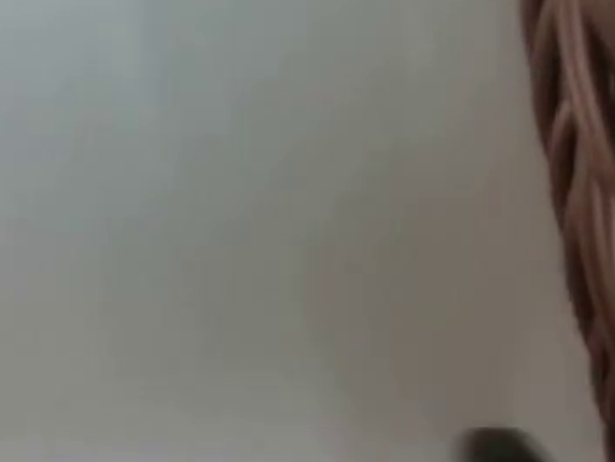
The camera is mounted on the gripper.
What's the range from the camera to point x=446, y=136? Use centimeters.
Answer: Around 13.6 centimeters.
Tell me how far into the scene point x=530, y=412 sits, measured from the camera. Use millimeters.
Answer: Around 147 millimeters.
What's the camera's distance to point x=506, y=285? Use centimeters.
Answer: Around 14.2 centimeters.
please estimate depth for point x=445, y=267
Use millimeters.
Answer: Around 139 millimeters.
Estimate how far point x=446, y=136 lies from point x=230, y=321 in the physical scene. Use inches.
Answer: Around 1.4 inches.
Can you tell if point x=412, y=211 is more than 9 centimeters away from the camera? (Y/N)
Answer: Y.
